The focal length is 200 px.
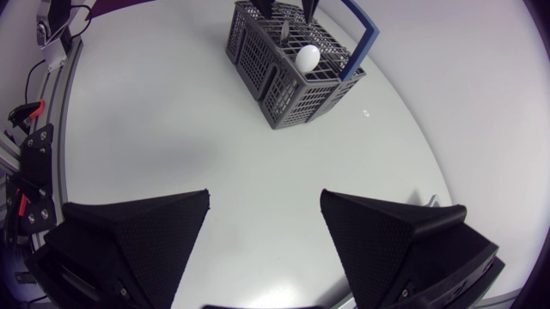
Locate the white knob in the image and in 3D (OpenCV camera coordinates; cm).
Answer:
(308, 57), at (4.8, -10.1, 20.6)

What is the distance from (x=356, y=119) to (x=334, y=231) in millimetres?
368

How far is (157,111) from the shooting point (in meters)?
0.27

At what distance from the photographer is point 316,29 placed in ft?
0.99

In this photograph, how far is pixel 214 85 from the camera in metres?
0.32

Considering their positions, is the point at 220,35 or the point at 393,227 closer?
the point at 393,227

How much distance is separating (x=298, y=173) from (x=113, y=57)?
0.44 metres

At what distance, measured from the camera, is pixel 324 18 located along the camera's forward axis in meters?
0.64

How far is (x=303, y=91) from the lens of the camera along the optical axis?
0.23 meters

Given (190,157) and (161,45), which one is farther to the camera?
(161,45)

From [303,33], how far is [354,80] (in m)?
0.11

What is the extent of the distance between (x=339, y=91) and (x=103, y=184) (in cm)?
36.5

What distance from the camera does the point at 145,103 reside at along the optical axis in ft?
0.88

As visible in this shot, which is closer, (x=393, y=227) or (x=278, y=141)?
(x=393, y=227)

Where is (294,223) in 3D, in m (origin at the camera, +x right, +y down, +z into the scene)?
(0.039, 0.112, 0.259)

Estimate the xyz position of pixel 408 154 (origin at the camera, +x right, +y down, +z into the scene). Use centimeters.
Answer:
(37.7, 2.5, 42.2)

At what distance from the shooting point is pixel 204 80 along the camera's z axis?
0.32 m

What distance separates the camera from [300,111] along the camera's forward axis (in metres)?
0.29
